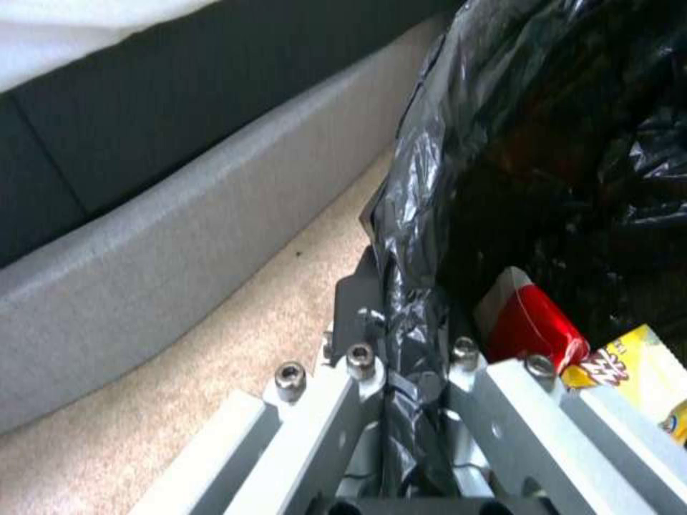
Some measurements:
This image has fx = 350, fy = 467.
the spot at pixel (186, 373) to the spot at pixel (314, 298) straight line (meters): 0.219
range the spot at pixel (216, 110) to the spot at pixel (230, 211) (meters): 0.110
the spot at pixel (286, 135) z distance from camera (meters): 0.519
how much farther the spot at pixel (314, 298) is than the spot at pixel (216, 110) (meters): 0.120
